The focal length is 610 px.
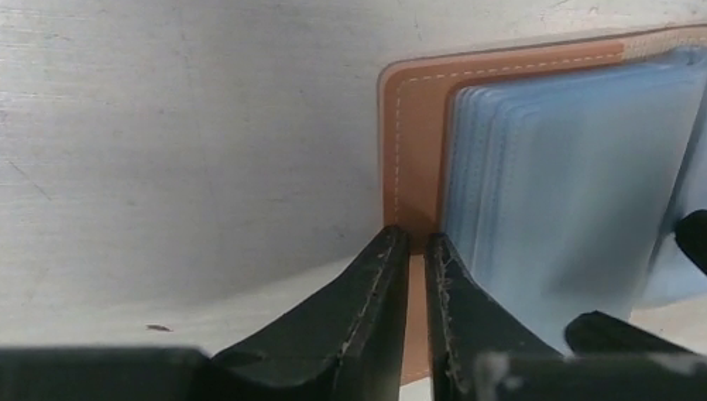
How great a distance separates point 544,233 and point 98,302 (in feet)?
0.337

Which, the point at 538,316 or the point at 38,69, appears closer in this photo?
the point at 38,69

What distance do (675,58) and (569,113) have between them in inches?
1.50

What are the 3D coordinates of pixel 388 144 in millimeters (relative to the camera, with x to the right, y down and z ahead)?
(8, -13, 137)

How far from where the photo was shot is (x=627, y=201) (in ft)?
0.494

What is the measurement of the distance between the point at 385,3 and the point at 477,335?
0.068m

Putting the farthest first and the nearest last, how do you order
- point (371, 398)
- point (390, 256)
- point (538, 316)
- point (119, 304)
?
point (538, 316), point (119, 304), point (390, 256), point (371, 398)

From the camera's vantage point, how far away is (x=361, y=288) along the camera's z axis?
103mm

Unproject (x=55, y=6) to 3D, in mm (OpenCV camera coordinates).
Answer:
(-48, -31, 104)

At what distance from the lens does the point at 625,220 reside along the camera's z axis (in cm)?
15.5

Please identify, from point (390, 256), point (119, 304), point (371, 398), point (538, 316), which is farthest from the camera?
point (538, 316)

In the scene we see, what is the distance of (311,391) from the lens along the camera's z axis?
0.167 feet

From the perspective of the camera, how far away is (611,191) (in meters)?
0.146

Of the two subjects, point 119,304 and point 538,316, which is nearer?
point 119,304

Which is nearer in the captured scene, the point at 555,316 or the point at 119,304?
the point at 119,304

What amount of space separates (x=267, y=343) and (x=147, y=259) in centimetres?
6.5

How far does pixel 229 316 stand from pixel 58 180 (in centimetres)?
5.2

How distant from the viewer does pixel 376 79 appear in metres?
0.128

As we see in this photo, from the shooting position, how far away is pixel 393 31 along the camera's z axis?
12.2 cm

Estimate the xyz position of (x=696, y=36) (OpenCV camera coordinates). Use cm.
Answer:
(8.6, -4.1, 14.2)

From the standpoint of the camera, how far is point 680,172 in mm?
158

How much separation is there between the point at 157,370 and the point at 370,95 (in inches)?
3.98

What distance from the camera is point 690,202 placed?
166 millimetres
